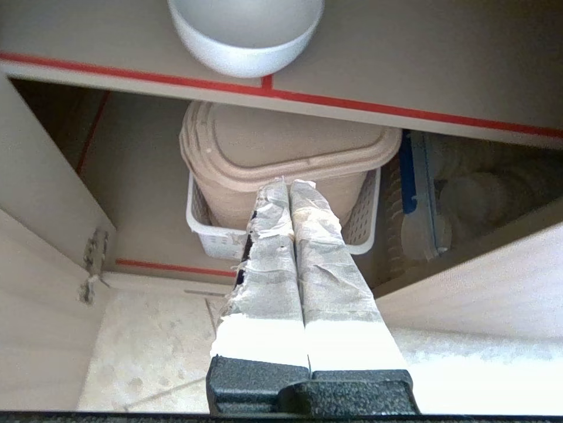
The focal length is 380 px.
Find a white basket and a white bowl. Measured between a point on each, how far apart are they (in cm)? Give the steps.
White basket: at (220, 235), depth ≈ 51.1 cm
White bowl: at (246, 36), depth ≈ 32.5 cm
Gap across the image ≈ 18.4 cm
Depth gap = 51.1 − 32.5 = 18.6 cm
Straight-line distance = √(gap across the image² + depth gap²) = √(18.4² + 18.6²) = 26.2 cm
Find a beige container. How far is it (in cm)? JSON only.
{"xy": [246, 145], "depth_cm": 41.7}
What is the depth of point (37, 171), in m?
0.40
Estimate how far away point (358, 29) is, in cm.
36.0
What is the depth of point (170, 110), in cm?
82.1
